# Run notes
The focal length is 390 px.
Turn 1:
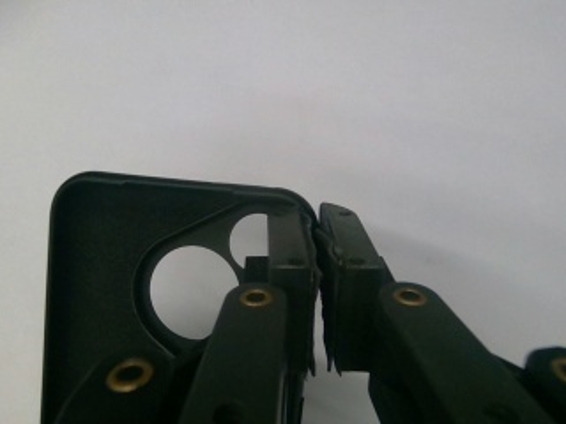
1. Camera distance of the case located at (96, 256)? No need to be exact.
4 inches
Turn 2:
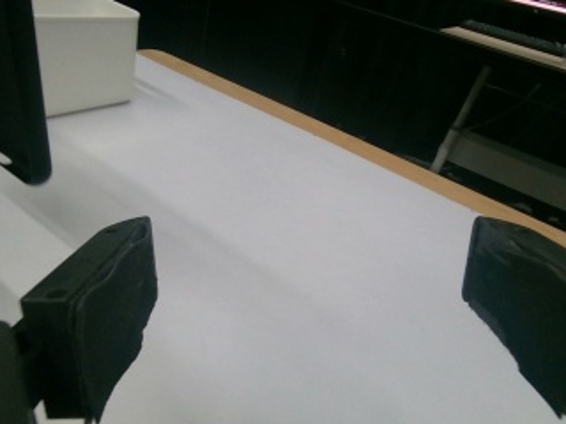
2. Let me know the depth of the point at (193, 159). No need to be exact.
14 inches
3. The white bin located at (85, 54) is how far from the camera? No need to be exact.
14 inches
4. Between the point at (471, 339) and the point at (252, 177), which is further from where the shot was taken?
The point at (252, 177)
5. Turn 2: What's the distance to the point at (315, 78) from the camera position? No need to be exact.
62 inches
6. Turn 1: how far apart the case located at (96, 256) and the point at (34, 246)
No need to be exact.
5 inches
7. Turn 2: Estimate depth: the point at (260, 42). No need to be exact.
59 inches
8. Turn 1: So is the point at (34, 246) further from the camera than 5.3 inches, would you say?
Yes
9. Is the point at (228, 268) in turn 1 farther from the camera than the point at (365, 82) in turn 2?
No
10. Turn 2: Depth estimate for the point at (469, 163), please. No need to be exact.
65 inches
